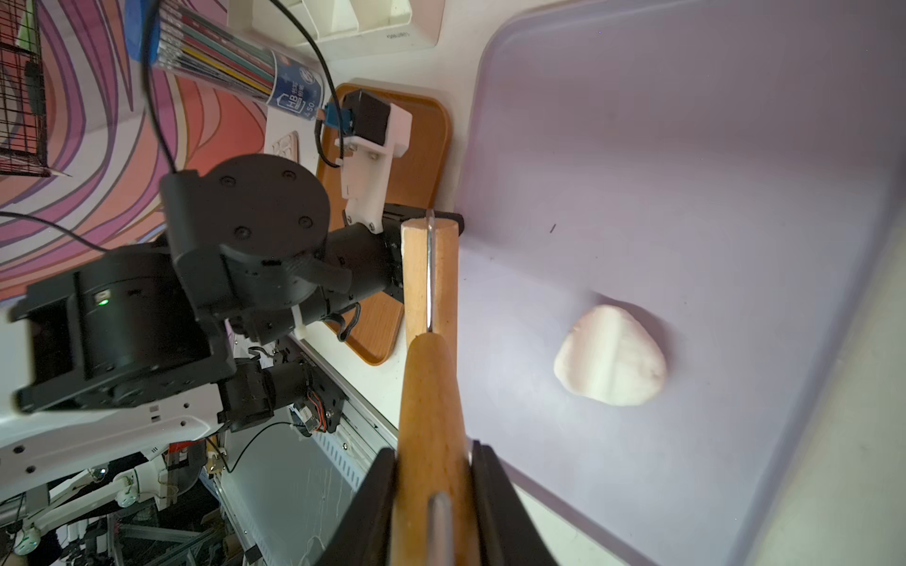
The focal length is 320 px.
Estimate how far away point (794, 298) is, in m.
0.190
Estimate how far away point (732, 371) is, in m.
0.209
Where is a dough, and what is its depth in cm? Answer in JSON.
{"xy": [608, 364], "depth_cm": 25.2}
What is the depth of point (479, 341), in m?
0.326
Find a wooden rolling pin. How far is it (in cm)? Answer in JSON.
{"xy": [432, 449], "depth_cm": 7.8}
